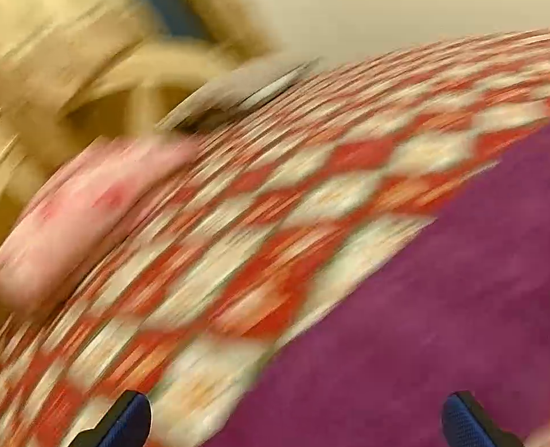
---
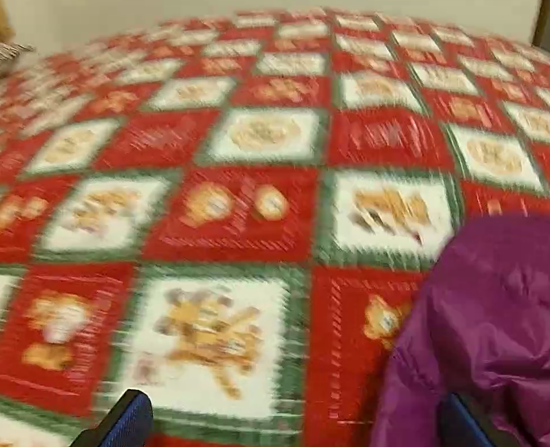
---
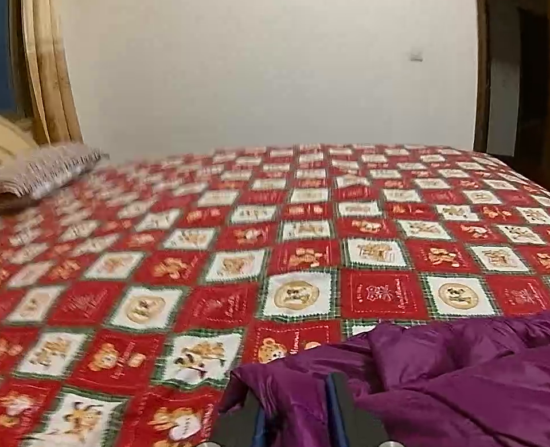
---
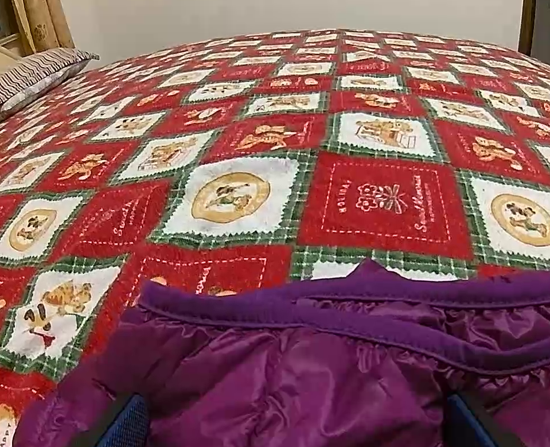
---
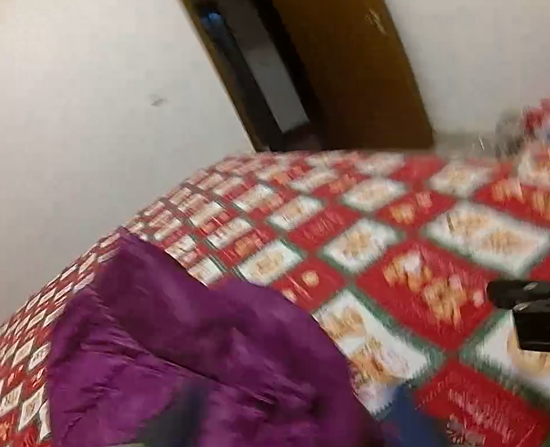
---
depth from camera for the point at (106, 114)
Roughly 1943 millimetres
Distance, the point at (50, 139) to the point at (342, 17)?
Roughly 1969 millimetres
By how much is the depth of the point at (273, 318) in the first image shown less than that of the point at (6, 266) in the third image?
301 millimetres
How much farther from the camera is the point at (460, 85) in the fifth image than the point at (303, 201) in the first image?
1364 millimetres
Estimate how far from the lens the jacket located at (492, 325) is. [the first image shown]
Roughly 157 millimetres
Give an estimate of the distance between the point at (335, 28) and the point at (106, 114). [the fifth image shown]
Roughly 1583 millimetres
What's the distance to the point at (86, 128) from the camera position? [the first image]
Roughly 1073 millimetres
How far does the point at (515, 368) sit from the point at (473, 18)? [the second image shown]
Roughly 1793 millimetres
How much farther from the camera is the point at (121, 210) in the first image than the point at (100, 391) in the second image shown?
528 millimetres
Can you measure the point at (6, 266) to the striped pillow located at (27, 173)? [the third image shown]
Roughly 598 millimetres
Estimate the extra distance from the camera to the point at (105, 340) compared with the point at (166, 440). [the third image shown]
Roughly 120 millimetres
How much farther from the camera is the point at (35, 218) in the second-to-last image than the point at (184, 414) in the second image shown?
132 millimetres
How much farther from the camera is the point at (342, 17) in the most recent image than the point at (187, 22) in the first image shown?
470 millimetres
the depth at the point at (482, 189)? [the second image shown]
Roughly 231 millimetres
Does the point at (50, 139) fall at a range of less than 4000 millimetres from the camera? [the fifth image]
Yes
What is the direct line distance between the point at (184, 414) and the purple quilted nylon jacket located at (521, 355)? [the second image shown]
Roughly 145 millimetres
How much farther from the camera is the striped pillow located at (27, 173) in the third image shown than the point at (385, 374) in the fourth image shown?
908 millimetres
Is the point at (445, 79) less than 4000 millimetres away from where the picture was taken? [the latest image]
Yes
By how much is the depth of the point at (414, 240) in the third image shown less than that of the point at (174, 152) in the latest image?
1681 millimetres
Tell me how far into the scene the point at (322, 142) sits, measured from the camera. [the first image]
Roughly 558 millimetres
